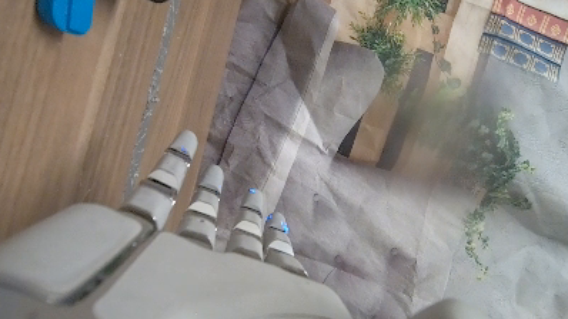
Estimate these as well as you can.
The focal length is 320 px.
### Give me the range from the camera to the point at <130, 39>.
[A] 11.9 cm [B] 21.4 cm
B

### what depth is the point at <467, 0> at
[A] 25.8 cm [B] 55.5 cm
B

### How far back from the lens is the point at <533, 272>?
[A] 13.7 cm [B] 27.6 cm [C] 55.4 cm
C

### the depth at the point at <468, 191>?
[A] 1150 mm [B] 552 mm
B

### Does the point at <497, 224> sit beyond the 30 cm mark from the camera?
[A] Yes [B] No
A

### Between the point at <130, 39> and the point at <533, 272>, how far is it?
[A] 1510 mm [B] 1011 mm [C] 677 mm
C

